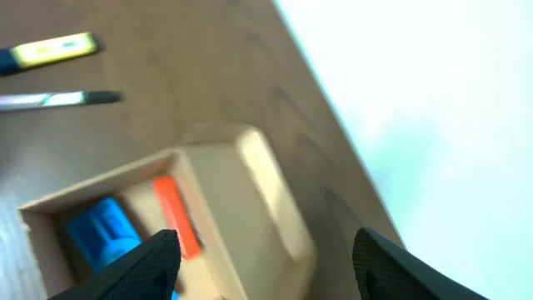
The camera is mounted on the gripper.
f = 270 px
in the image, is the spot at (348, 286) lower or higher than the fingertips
In the image, the spot at (348, 286) appears lower than the fingertips.
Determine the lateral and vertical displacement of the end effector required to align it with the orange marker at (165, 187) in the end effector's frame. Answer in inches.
Move 4.8in left and 4.3in down.
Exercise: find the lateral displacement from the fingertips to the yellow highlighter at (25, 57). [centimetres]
Probably 28.4cm left.
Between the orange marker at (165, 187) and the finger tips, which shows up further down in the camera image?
The finger tips are further down in the camera image.
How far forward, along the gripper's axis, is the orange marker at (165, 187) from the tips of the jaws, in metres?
Something like 0.209m.
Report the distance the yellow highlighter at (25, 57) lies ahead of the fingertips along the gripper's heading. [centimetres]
Still 25.8cm.
